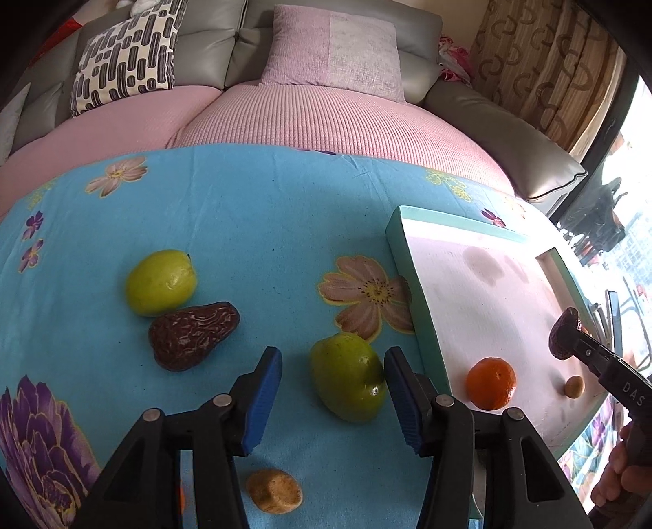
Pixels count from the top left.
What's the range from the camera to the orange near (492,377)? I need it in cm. The estimated depth of the orange near (492,377) from the camera is 12.4 centimeters.
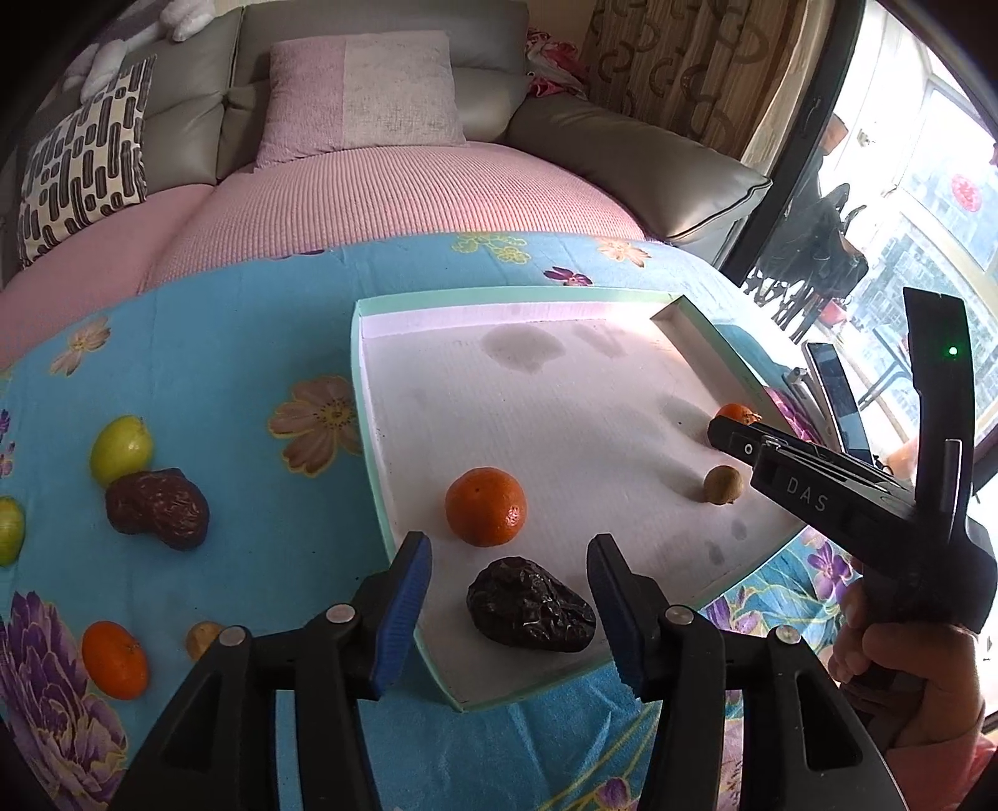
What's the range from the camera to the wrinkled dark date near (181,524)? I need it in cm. The estimated depth of the wrinkled dark date near (181,524) from the camera is 12.7 centimeters.
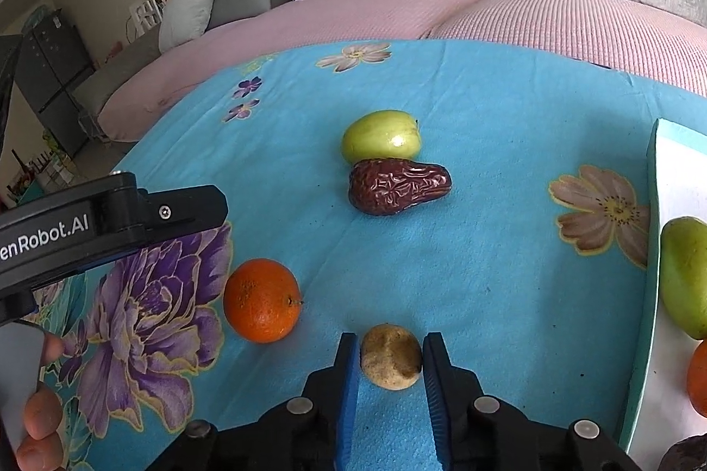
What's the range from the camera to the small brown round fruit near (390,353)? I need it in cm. The estimated depth of the small brown round fruit near (390,353) from the camera is 11.9 centimeters.
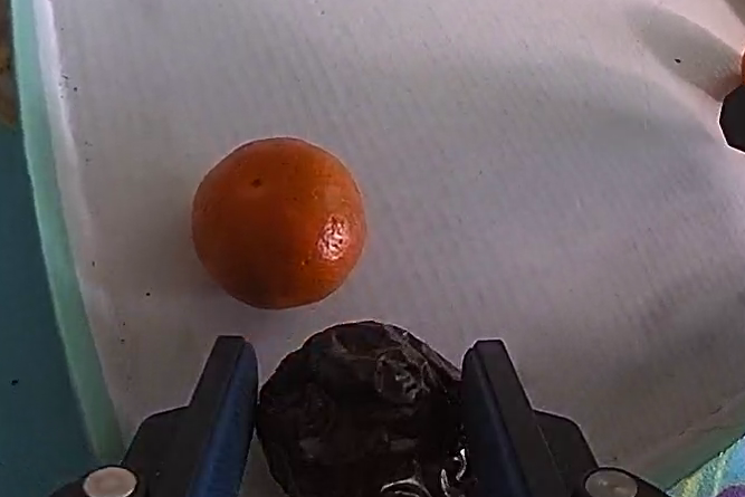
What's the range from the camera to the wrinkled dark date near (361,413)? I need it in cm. The estimated depth of the wrinkled dark date near (361,413) from the camera is 10.7 centimeters.
